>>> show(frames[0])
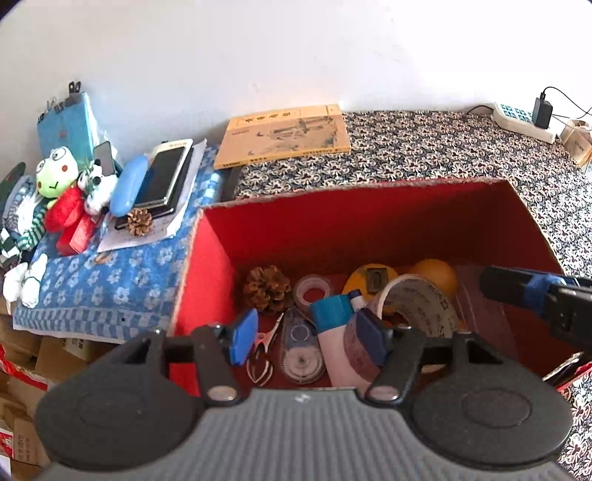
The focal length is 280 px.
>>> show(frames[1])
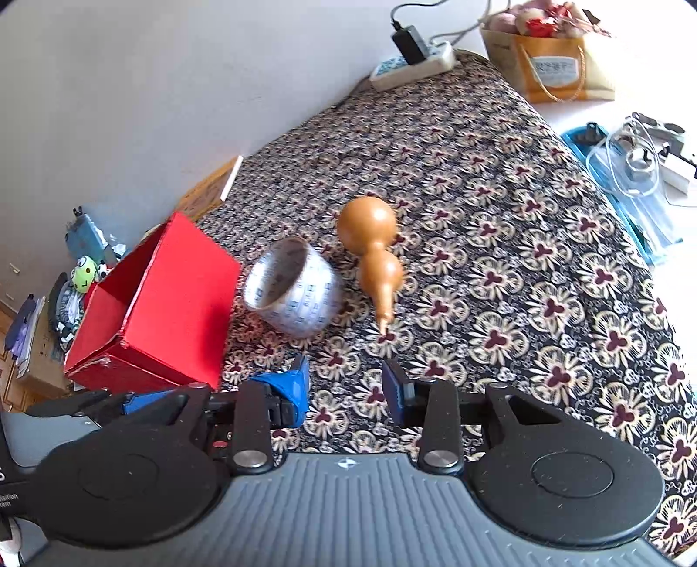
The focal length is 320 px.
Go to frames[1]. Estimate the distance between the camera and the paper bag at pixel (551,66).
Approximately 36.9 cm.
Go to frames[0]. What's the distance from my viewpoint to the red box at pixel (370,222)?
Approximately 24.6 cm.
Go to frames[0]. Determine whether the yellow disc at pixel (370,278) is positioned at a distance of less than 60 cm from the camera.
Yes.
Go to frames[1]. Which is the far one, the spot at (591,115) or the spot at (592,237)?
The spot at (591,115).
